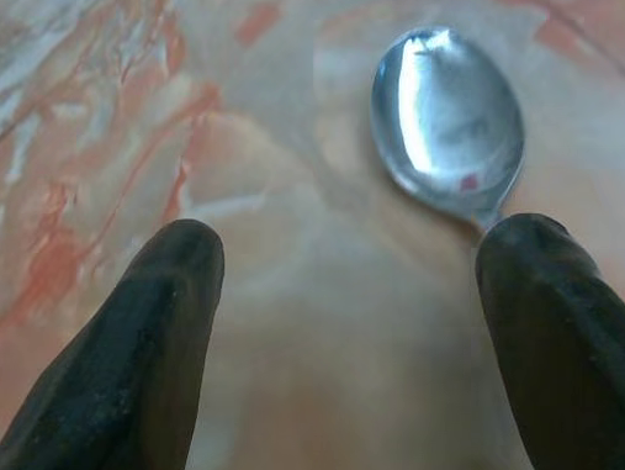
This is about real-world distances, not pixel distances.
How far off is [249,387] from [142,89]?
14.5cm

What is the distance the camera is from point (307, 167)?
0.550 ft

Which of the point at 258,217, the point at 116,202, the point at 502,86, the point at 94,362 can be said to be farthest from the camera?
the point at 116,202

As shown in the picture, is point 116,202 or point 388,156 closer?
point 388,156

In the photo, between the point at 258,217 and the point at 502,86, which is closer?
the point at 502,86

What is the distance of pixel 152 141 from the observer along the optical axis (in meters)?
0.200

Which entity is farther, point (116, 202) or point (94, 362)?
point (116, 202)

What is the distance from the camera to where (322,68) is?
188 millimetres

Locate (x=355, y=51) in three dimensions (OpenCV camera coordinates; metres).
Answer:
(0.016, -0.069, 0.187)

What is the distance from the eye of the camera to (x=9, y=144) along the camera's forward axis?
0.760ft

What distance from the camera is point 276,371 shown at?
137 mm

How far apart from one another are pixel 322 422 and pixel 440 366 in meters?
0.033

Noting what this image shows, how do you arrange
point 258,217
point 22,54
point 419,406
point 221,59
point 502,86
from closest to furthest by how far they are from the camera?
point 419,406
point 502,86
point 258,217
point 221,59
point 22,54

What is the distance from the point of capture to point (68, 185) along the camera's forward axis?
204 millimetres

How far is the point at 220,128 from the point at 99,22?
0.125 meters

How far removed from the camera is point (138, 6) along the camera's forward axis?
0.254 metres

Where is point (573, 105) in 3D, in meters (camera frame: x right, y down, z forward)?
(0.077, -0.038, 0.146)

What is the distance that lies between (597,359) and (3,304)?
0.634ft

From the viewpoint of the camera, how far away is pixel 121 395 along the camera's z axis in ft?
0.190

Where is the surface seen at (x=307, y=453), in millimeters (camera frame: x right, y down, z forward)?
(-1, 54, 125)

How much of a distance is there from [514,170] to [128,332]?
11.1 cm

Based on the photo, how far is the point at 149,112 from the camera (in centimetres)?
20.9
